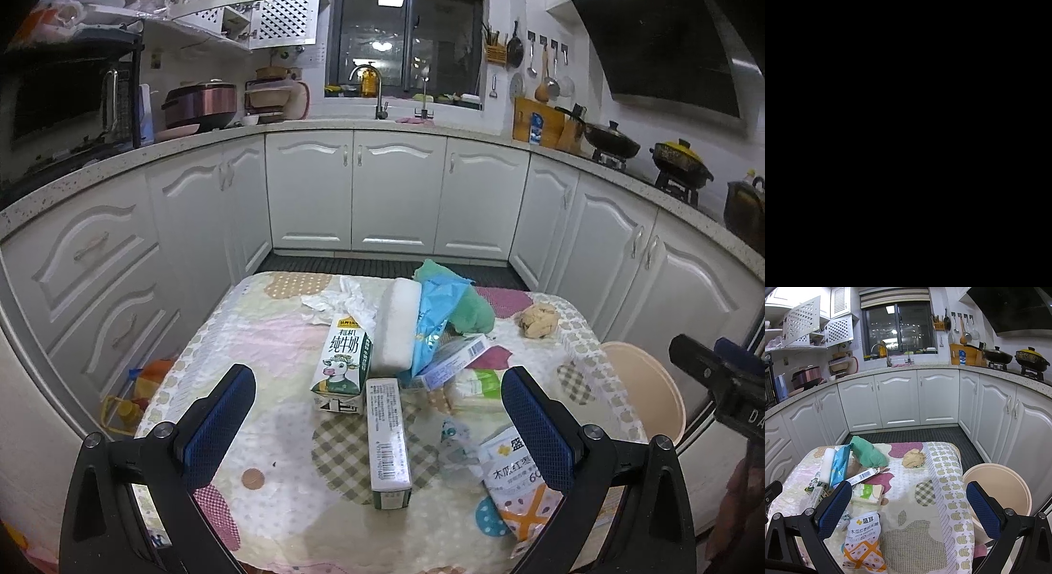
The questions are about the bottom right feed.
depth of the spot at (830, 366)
It's 1546 mm away.

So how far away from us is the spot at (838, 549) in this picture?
157 mm or so.

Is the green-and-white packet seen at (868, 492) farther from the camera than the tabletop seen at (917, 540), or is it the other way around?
The green-and-white packet, by depth.

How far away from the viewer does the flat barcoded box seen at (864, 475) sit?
It's roughly 302 mm from the lens.

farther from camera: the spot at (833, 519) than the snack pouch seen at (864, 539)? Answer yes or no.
no

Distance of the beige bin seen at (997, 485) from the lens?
Estimated at 414 mm.

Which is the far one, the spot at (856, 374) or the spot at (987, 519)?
Looks like the spot at (856, 374).

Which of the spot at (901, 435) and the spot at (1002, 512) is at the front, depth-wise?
The spot at (1002, 512) is the nearer one.

